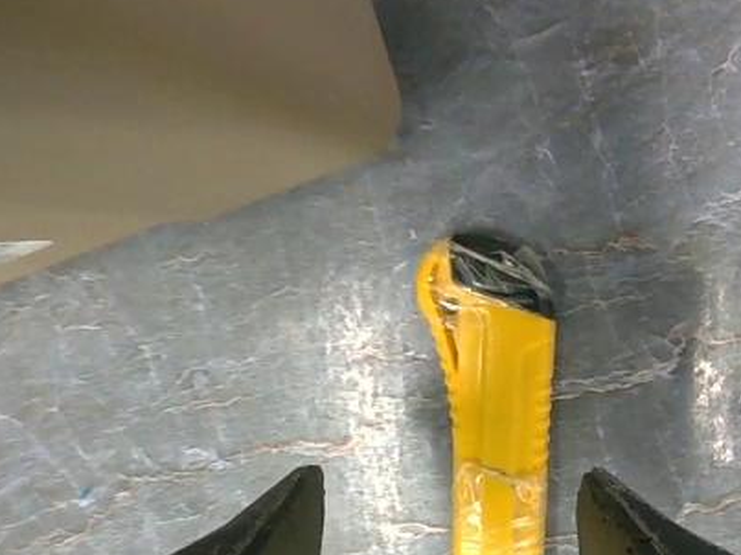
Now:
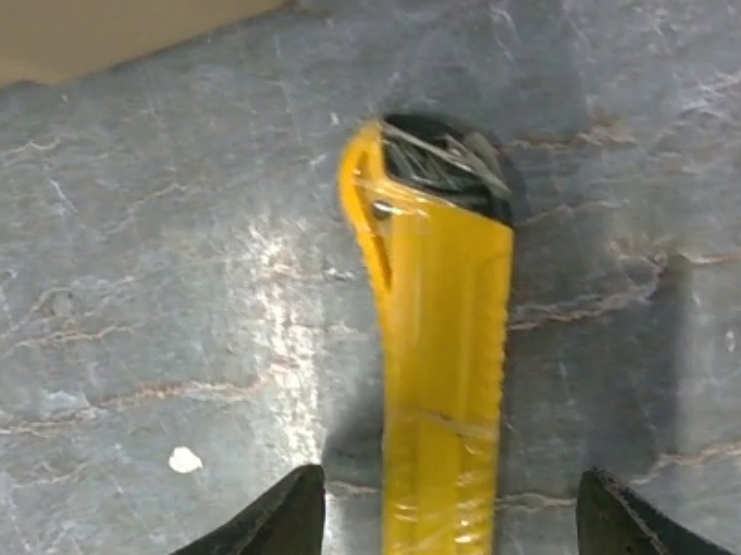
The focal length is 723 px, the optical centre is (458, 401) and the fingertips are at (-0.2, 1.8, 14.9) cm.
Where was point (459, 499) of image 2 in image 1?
[515, 538]
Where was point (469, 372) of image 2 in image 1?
[521, 434]
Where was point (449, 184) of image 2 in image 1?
[503, 288]
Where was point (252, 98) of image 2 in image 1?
[349, 220]
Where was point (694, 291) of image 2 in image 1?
[708, 367]
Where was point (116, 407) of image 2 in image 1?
[239, 460]
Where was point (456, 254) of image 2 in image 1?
[509, 342]
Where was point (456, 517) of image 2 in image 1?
[513, 553]
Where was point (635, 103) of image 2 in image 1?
[654, 218]
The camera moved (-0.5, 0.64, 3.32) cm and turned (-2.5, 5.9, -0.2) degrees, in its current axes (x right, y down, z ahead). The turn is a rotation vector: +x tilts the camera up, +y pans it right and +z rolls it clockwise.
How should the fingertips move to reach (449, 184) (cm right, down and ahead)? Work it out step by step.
In image 1: (503, 288)
Lens distortion: small
Without the rotation = (503, 288) rotated by (2.5, -5.9, 0.2) degrees = (429, 256)
Shift in y = 256 - 184 = 72 px
Pixels from centre = 256 - 401 = -145 px
Depth = (focal length * move down - pixels from centre * move ahead) / shift = (723 * 0.64 - (-145) * 3.32) / 72 = (462.72 - (-481.4)) / 72 = 944.12 / 72 = 13.1 cm
Right of the camera = (x - centre x) * depth / focal length = (449 - 458) * 13.1 / 723 = -0.2 cm
Down from the camera = (y - centre y) * depth / focal length = (184 - 401) * 13.1 / 723 = -3.9 cm
From the fingertips = (right, down, depth) - fingertips = (-0.2, -3.9, 13.1) - (-0.2, 1.8, 14.9) = (0.0, -5.7, -1.8) cm
Would closing now pinch that exact spot? no
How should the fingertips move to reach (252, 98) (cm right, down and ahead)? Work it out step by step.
In image 1: (349, 220)
Lens distortion: small
Without the rotation = (349, 220) rotated by (2.5, -5.9, 0.2) degrees = (270, 181)
Shift in y = 181 - 98 = 83 px
Pixels from centre = 181 - 401 = -220 px
Depth = (focal length * move down - pixels from centre * move ahead) / shift = (723 * 0.64 - (-220) * 3.32) / 83 = (462.72 - (-730.4)) / 83 = 1193.12 / 83 = 14.4 cm
Right of the camera = (x - centre x) * depth / focal length = (252 - 458) * 14.4 / 723 = -4.1 cm
Down from the camera = (y - centre y) * depth / focal length = (98 - 401) * 14.4 / 723 = -6.0 cm
From the fingertips = (right, down, depth) - fingertips = (-4.1, -6.0, 14.4) - (-0.2, 1.8, 14.9) = (-3.9, -7.8, -0.5) cm
Would closing now pinch that exact spot? no
